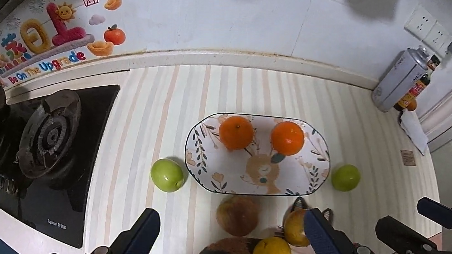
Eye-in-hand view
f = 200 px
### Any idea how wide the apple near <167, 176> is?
61 mm

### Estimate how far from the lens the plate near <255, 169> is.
368 mm

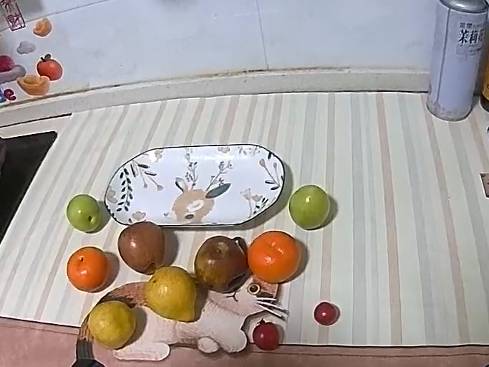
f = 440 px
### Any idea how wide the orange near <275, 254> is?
67 mm

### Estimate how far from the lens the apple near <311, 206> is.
570 mm

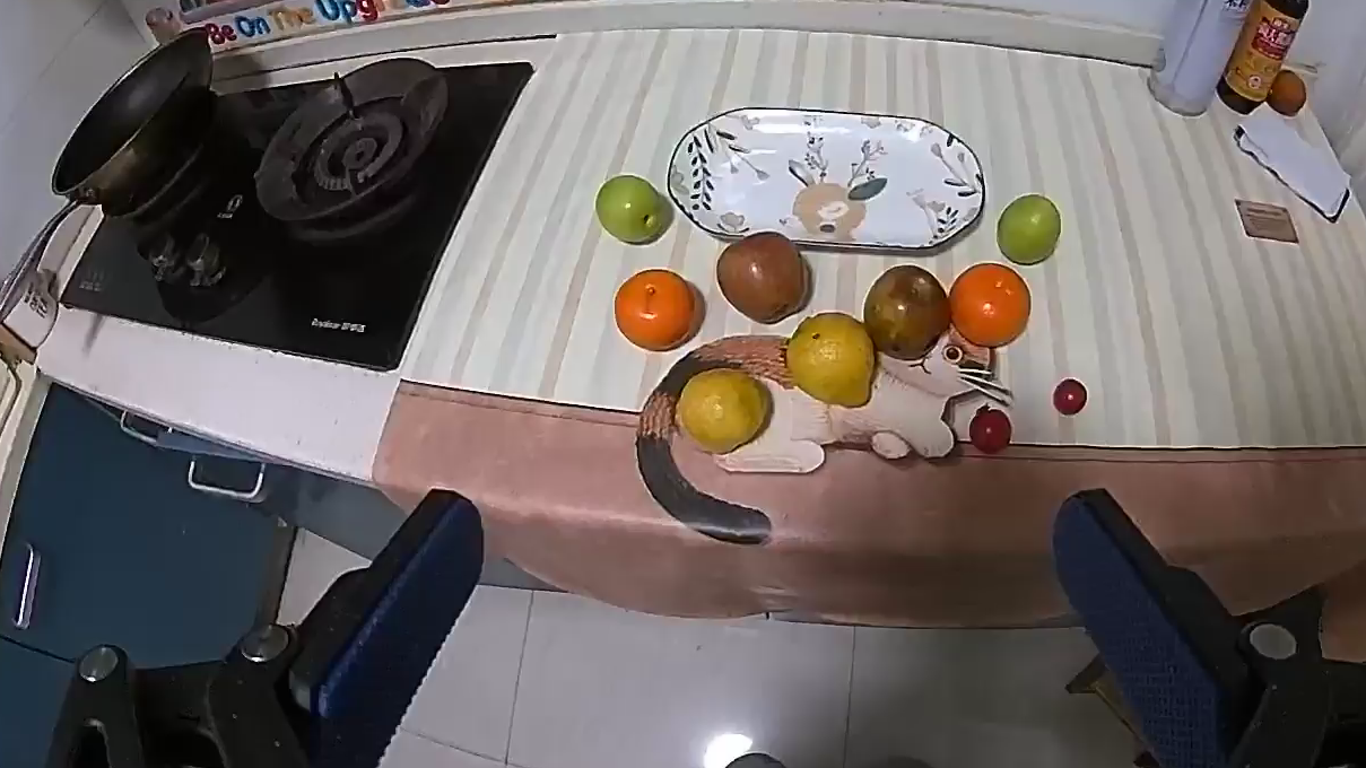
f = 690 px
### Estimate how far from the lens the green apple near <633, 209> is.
568 mm

